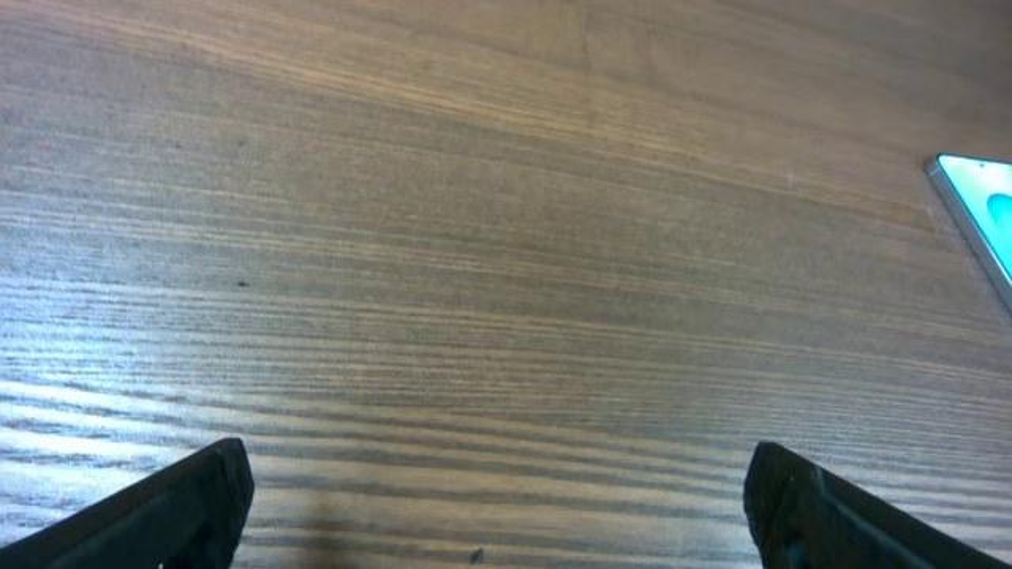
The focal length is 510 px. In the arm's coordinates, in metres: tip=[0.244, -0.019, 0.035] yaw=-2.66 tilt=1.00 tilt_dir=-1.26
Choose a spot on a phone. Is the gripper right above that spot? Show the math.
Phone: at (971, 180)
Spot straight below the gripper: (455, 500)
Error right in the image ≈ 0.275 m
Error up in the image ≈ 0.171 m
Image right, in the arm's axes = (cos(yaw), sin(yaw)) = (cos(-2.66), sin(-2.66)) = (-0.886, -0.463)
Image up, in the arm's axes = (-sin(yaw), cos(yaw)) = (0.463, -0.886)
Move = error right × image right + error up × image up = 0.275 × (-0.886, -0.463) + 0.171 × (0.463, -0.886) = (-0.164, -0.279) m
Goal = tip + move = (0.244, -0.019) + (-0.164, -0.279) = (0.080, -0.298) m
Length of the move = √((-0.164)² + (-0.279)²) = 0.324 m
Lined up (within 0.02 m)? 0.324 ≥ 0.02, so no
